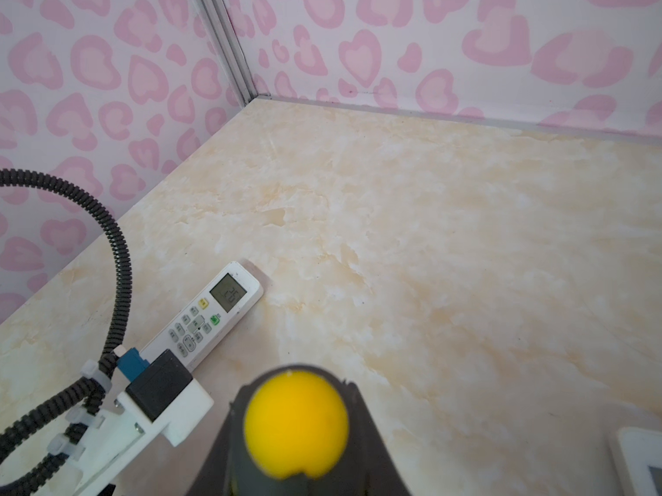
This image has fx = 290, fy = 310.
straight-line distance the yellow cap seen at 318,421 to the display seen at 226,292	9.9 in
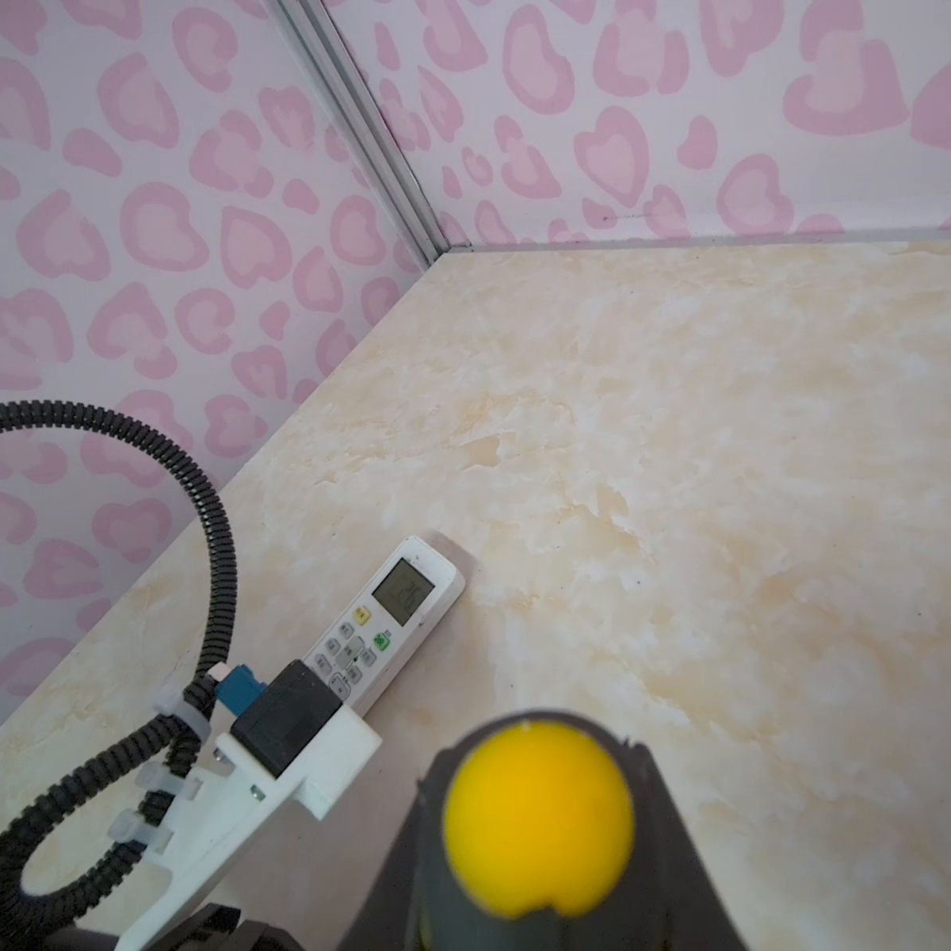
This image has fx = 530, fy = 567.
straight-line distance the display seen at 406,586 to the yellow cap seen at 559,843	10.3 in
